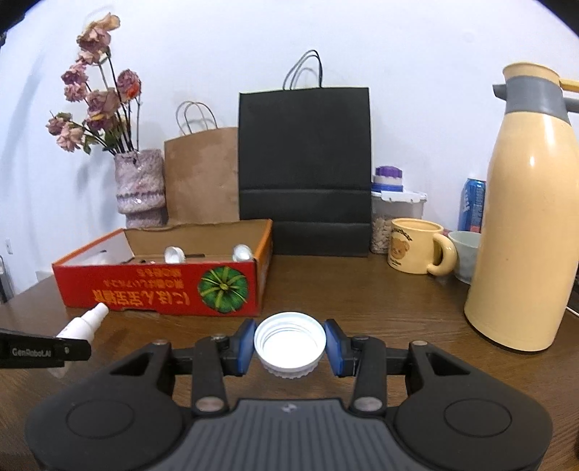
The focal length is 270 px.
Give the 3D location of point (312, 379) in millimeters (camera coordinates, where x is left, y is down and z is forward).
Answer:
(-19, 100, 214)

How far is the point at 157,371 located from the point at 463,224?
66.2cm

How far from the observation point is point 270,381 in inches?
8.41

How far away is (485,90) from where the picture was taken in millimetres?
433

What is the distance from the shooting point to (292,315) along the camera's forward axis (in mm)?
143

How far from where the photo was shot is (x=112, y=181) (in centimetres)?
66.9

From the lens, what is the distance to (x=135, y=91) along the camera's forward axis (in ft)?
1.193

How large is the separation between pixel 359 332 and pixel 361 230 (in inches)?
10.14

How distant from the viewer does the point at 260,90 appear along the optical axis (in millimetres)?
533

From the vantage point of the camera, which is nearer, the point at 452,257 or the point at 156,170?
the point at 452,257

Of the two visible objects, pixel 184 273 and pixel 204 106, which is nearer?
pixel 184 273

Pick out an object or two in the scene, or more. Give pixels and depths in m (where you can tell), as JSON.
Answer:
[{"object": "bear mug", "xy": [415, 246], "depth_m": 0.404}, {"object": "black bag", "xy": [304, 167], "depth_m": 0.476}, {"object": "tall cream thermos", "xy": [524, 217]}, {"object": "flower vase", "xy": [139, 188], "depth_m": 0.538}, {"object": "white screw cap", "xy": [289, 342], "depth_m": 0.131}, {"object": "pale bowl", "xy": [464, 249], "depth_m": 0.350}]

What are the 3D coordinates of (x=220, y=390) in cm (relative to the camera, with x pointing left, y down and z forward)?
(1.8, 3.3, 6.3)

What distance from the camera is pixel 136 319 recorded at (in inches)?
11.81

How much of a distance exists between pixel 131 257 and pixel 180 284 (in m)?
0.307

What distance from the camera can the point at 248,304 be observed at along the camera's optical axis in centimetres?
30.5

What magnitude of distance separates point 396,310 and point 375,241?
0.727 ft

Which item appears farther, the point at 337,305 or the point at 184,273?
the point at 337,305
